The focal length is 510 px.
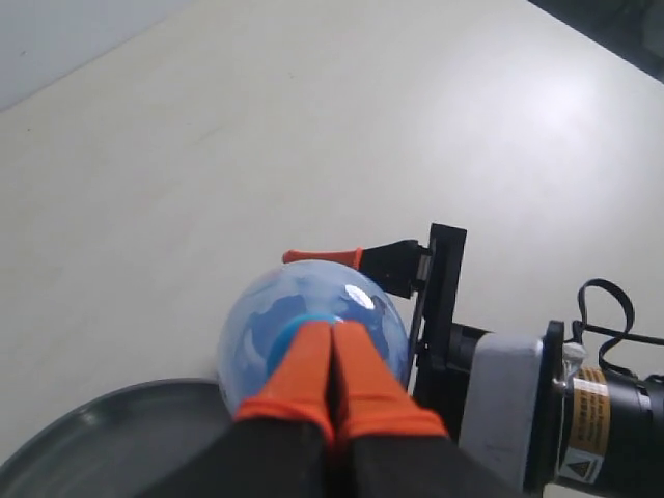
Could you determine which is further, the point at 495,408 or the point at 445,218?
the point at 445,218

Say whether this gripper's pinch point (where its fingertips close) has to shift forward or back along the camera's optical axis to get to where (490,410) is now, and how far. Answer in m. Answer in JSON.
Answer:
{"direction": "forward", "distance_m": 0.104}

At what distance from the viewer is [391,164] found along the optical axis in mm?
502

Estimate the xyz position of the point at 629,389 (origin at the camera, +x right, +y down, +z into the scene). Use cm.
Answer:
(16.0, 8.8, 27.7)

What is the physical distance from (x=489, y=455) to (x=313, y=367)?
0.529 feet

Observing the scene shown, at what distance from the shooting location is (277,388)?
86 mm

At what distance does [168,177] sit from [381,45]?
0.29 metres

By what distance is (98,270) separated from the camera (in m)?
0.40

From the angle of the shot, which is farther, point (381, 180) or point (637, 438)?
point (381, 180)

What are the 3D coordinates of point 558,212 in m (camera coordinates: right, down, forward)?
(0.227, -0.014, 0.511)

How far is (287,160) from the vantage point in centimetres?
48.0

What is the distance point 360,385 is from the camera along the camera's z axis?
0.288ft

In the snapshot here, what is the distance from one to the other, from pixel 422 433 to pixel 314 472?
0.02 m

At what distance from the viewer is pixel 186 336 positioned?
38.2 cm

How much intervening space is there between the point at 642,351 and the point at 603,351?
14.9cm

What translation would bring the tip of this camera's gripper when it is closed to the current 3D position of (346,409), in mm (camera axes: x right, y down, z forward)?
(1, -2, -35)

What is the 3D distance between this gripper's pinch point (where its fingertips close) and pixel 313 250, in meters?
0.32

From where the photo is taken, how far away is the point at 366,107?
53.3cm

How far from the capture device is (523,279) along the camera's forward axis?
46.4 centimetres

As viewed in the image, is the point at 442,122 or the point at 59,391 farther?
the point at 442,122

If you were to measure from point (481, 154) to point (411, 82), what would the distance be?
11.3cm

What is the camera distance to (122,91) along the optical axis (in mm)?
484

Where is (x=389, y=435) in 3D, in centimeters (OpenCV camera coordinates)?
(0.8, 3.0, 7.3)

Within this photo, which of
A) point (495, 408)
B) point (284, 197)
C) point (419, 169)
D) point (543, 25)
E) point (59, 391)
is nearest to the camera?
point (495, 408)

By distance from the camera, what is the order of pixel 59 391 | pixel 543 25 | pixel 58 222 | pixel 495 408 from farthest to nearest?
pixel 543 25 → pixel 58 222 → pixel 59 391 → pixel 495 408

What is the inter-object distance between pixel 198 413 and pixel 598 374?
254 mm

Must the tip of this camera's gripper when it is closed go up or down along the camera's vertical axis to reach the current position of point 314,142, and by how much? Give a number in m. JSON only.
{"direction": "up", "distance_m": 0.113}
